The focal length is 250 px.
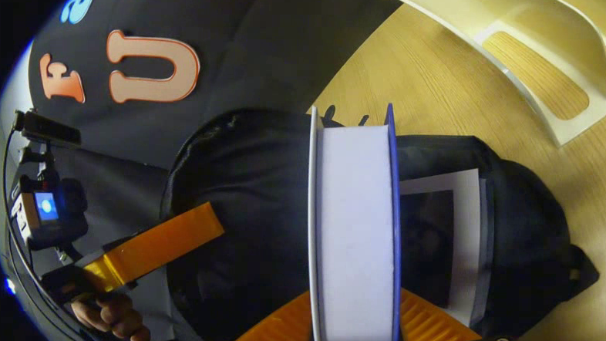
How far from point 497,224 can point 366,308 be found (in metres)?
0.161

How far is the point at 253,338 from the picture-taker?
80 mm

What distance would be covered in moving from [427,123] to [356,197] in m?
0.282

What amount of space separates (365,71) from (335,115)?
14.7 centimetres

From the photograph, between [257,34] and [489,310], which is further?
[257,34]

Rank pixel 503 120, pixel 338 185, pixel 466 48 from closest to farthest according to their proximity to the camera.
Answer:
pixel 338 185
pixel 503 120
pixel 466 48

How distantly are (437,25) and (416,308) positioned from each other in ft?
1.576

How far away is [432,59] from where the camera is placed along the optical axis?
32.8 centimetres

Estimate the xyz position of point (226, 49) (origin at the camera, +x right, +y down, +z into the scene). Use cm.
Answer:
(-20.1, -33.2, 51.8)

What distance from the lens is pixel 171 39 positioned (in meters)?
0.443

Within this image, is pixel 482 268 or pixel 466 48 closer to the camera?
pixel 482 268

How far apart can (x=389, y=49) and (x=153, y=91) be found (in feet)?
2.076

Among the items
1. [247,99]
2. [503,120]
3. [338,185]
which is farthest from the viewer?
[247,99]

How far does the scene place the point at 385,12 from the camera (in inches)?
17.71

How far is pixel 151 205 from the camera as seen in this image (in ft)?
2.197

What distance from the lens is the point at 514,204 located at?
6.05 inches

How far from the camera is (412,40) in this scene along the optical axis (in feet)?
1.262

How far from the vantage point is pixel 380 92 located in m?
0.444

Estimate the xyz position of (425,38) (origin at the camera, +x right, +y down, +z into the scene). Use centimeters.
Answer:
(20.7, -28.3, 35.0)

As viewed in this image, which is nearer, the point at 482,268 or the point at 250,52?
the point at 482,268

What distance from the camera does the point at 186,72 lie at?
55.9 cm

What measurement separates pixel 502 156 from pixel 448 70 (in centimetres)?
18.0

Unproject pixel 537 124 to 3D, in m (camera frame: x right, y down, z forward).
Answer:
(0.231, -0.061, 0.160)
